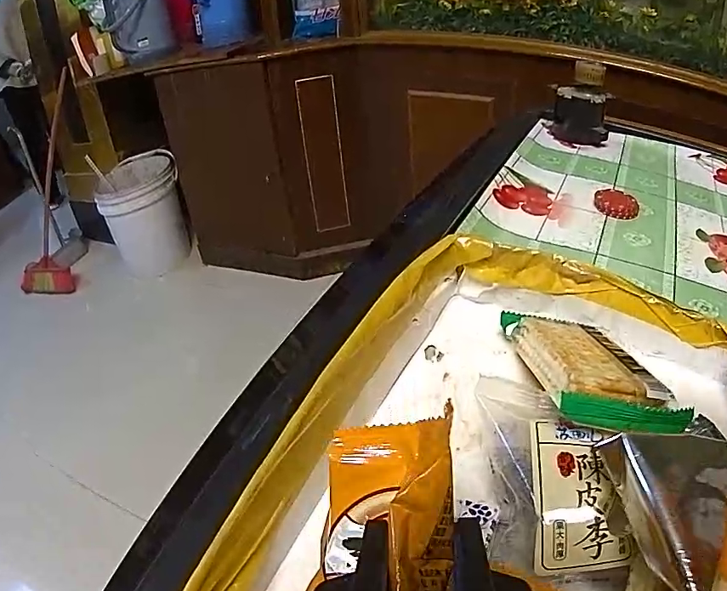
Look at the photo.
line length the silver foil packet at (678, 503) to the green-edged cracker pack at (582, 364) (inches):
3.2
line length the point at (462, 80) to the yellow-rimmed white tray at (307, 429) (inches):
47.9
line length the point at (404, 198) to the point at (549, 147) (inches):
40.4
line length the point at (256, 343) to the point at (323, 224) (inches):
16.2
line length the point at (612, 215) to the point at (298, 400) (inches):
11.8
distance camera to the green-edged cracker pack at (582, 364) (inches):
7.9
